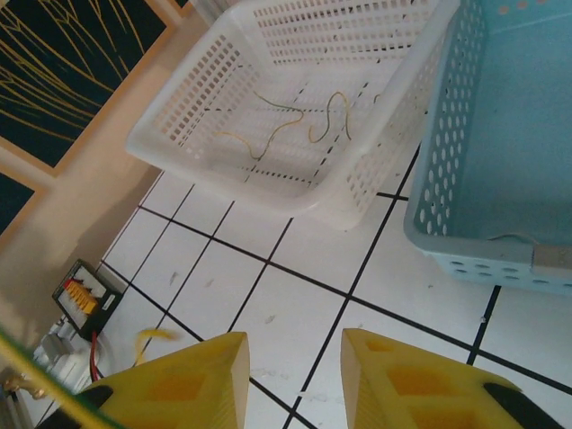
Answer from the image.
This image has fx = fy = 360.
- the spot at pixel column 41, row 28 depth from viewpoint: 50 centimetres
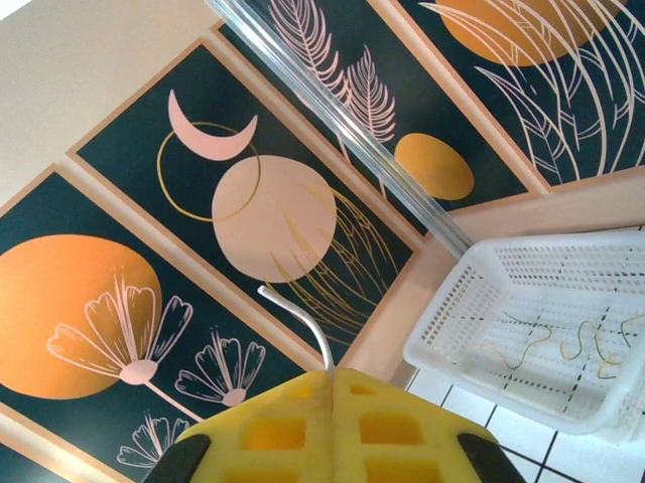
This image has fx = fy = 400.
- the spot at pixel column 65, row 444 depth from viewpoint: 61 centimetres
